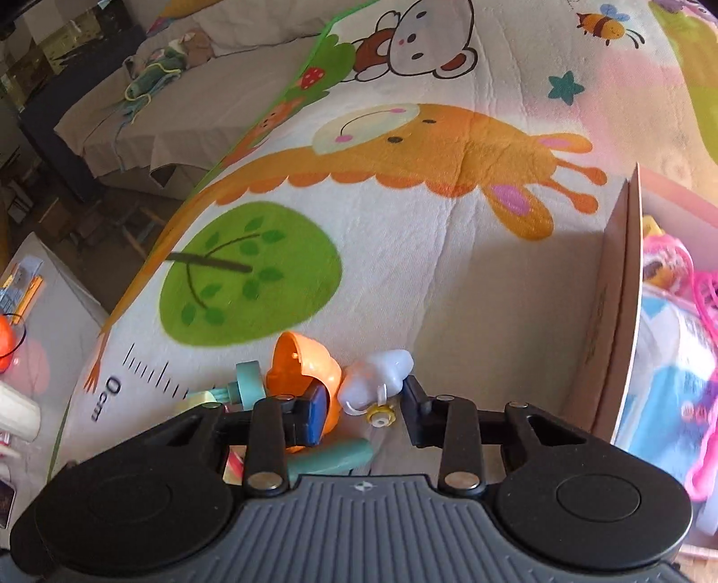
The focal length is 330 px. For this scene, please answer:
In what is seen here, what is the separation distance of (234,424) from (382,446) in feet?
0.32

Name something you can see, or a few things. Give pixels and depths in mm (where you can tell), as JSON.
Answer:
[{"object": "pink cardboard box", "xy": [621, 314], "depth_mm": 112}, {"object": "small yellow ring", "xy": [380, 414]}, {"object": "white cloud-shaped charm", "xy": [377, 374], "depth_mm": 126}, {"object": "orange toy", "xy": [305, 363], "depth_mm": 122}]

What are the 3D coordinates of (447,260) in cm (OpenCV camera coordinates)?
(5.3, -2.7, 20.9)

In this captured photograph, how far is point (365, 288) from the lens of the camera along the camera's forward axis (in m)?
0.21

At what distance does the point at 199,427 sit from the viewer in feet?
0.24

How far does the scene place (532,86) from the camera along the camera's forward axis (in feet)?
0.97

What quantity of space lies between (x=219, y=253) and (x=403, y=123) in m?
0.23

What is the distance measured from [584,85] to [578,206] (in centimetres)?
18.2

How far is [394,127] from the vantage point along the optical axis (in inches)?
12.30

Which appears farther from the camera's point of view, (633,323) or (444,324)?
(444,324)

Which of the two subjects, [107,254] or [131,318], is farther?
[107,254]

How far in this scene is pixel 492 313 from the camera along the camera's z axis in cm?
18.4

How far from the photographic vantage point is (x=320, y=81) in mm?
523

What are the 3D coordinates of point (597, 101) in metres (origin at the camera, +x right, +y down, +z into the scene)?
(0.249, -0.215, 0.241)

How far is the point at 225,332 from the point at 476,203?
0.654 ft

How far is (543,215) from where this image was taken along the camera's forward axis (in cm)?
21.1

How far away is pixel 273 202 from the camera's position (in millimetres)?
273

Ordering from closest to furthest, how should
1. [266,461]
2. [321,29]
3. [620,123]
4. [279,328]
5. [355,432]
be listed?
[266,461], [355,432], [279,328], [620,123], [321,29]
